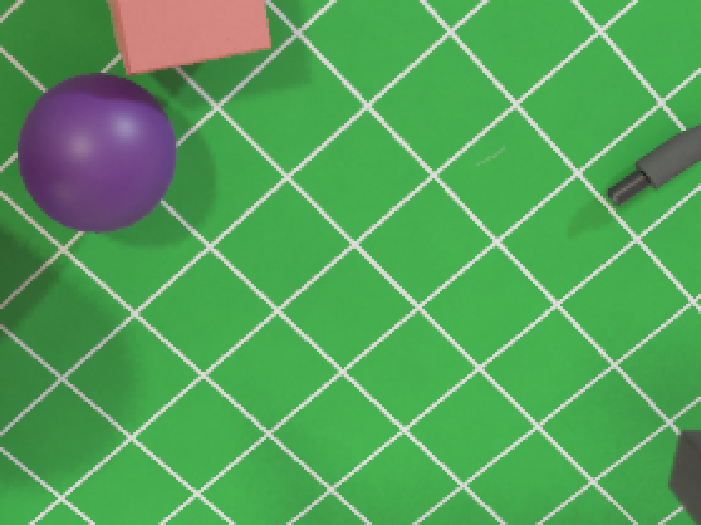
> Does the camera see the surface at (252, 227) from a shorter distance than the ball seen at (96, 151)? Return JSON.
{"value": false}
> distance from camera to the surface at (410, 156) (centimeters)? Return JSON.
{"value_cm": 34.4}
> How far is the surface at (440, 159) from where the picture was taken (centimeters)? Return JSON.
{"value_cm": 34.6}
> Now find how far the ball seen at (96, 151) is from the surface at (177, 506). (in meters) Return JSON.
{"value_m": 0.137}
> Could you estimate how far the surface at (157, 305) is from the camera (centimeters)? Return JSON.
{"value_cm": 34.3}
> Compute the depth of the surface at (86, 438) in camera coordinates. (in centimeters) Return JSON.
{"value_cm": 35.6}
